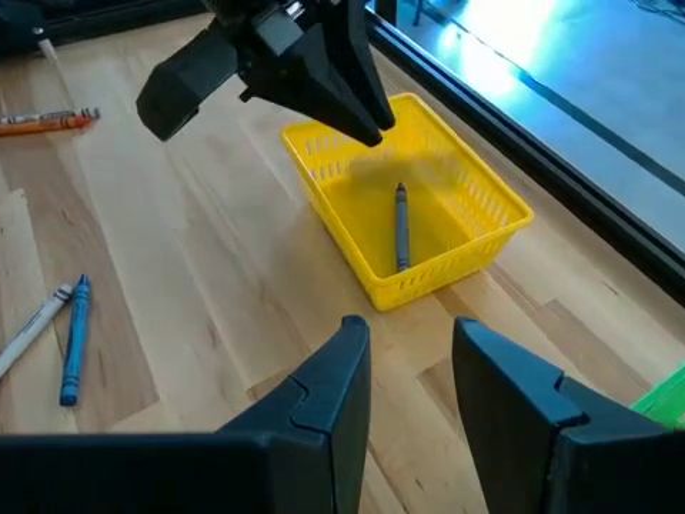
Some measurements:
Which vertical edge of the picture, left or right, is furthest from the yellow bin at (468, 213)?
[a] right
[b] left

b

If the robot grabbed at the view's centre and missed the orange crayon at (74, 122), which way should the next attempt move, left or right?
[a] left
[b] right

a

